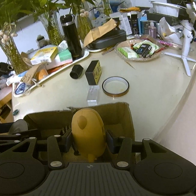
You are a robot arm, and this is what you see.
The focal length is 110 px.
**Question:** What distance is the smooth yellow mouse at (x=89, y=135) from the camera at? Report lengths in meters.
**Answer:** 0.111 m

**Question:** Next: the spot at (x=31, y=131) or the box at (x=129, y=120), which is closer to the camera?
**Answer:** the spot at (x=31, y=131)

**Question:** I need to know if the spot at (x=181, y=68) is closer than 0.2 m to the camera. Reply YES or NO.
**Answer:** NO

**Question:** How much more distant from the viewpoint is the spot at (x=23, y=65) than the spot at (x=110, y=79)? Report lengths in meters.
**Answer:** 0.123 m

